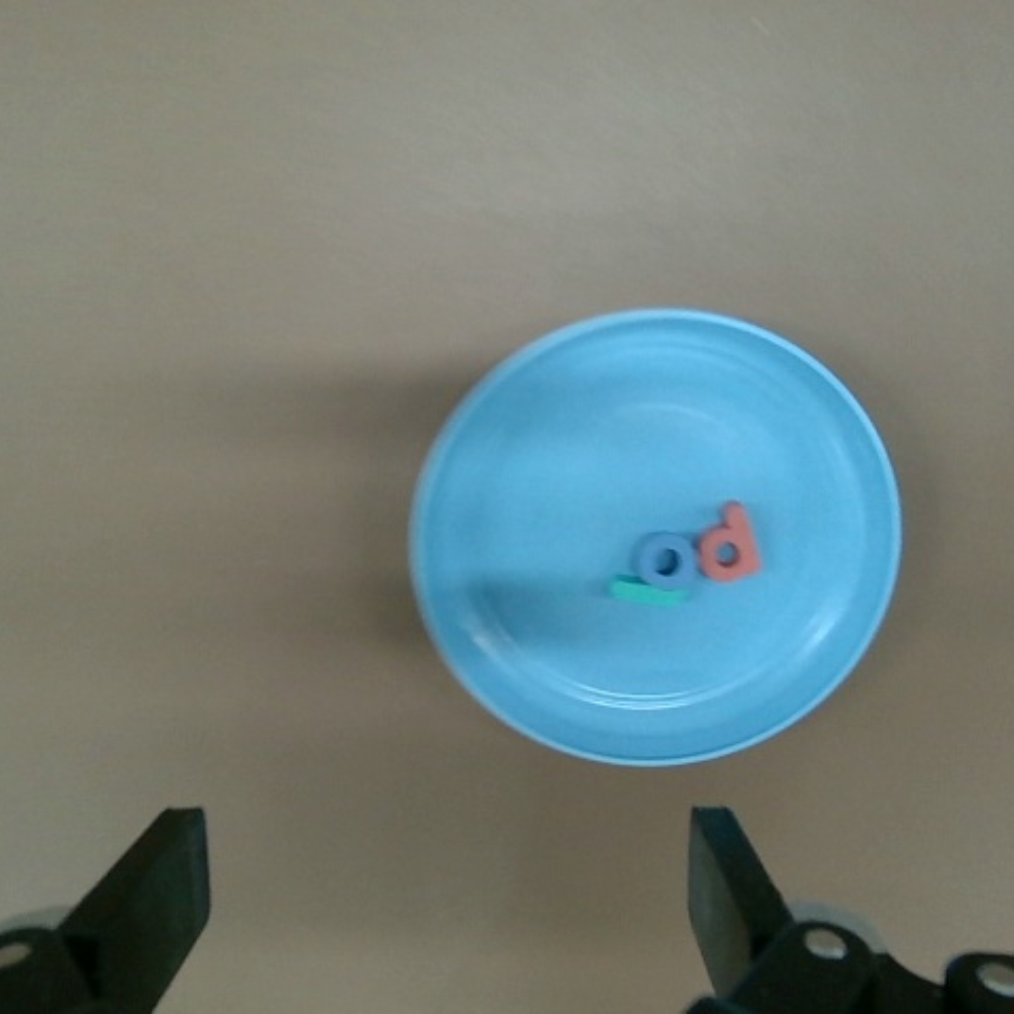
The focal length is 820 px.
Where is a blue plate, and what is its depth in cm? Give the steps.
Position in the image: (539, 423)
Opposite edges: (408, 538), (900, 538)
Size in the image = 900 - 408 = 492 px
Real size ~ 20.1 cm
Distance = focal length * real size / size in the image = 820 * 20.1 / 492 = 33.5 cm
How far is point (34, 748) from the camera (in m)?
0.411
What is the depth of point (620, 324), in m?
0.316
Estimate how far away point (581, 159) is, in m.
0.321
